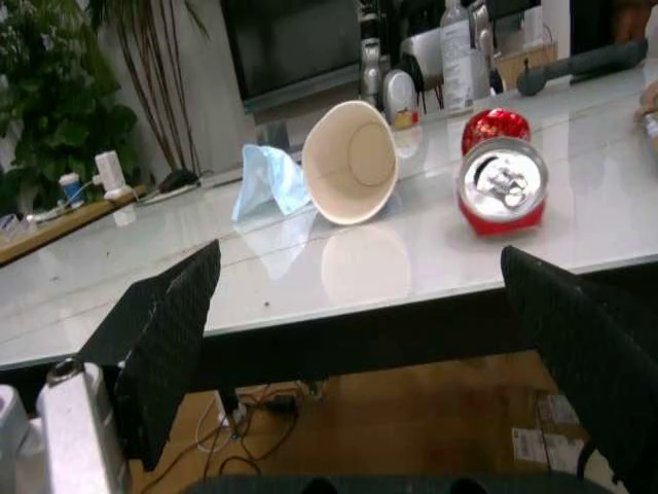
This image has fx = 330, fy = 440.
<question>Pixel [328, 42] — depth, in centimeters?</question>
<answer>222.3 centimeters</answer>
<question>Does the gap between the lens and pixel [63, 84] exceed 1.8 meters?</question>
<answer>yes</answer>
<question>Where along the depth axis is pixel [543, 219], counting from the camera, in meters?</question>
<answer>0.230 meters</answer>
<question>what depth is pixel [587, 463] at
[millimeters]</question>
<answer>497 millimeters</answer>
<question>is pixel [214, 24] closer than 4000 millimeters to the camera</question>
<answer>yes</answer>
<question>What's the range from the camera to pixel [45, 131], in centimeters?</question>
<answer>221.1 centimeters</answer>
